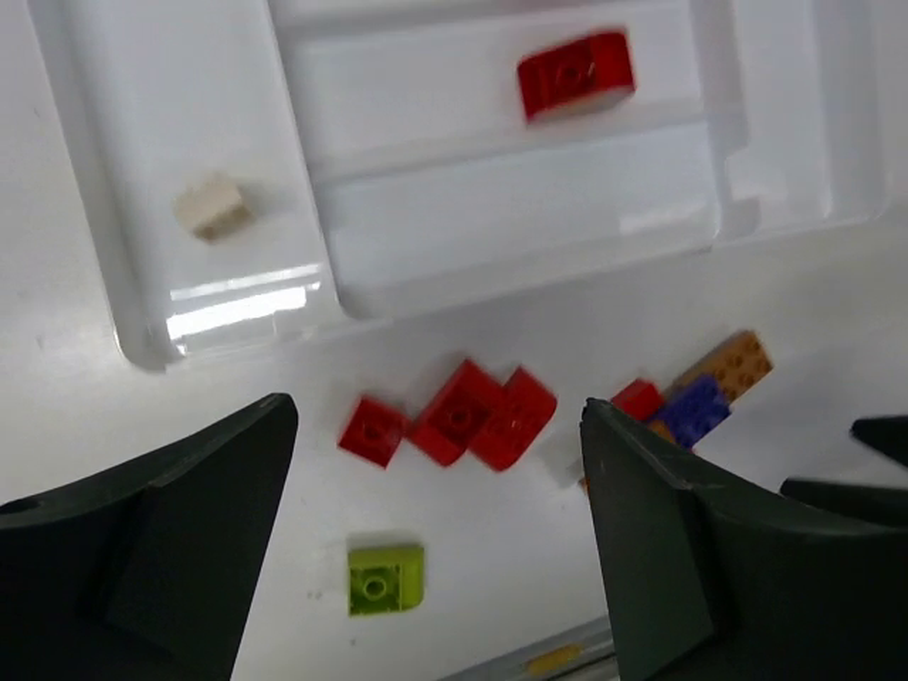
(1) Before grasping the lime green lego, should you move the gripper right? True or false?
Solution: false
